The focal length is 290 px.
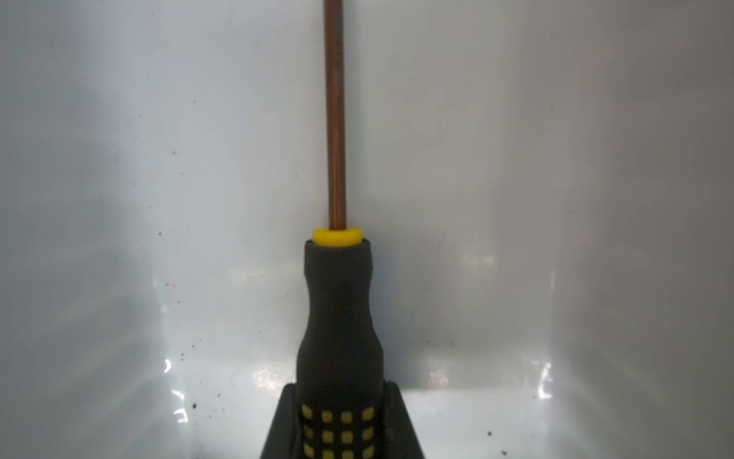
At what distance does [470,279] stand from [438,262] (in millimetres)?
11

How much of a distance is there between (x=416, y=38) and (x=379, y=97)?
1.7 centimetres

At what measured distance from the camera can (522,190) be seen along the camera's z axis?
0.284 ft

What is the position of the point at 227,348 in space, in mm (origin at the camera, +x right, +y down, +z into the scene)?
(-50, 40, 102)

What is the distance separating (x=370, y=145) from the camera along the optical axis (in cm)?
8.8

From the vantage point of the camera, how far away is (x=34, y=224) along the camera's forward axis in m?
0.072

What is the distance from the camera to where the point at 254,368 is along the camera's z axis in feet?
0.341

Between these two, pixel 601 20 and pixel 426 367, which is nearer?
pixel 601 20

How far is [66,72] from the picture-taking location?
7.8cm

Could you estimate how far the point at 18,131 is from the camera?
7.0 centimetres

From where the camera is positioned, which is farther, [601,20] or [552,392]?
[552,392]

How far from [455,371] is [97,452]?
116mm

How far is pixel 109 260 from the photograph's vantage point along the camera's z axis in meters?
0.088

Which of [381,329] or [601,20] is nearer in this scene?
[601,20]

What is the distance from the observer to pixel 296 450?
0.218 feet

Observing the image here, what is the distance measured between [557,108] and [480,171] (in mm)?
24

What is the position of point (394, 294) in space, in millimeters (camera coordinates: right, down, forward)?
(9, 20, 98)

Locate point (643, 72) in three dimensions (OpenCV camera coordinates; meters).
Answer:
(0.066, -0.035, 0.074)

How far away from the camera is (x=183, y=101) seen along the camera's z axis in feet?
0.281

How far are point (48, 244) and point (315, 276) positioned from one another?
7.2 cm

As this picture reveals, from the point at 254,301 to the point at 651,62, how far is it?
125mm
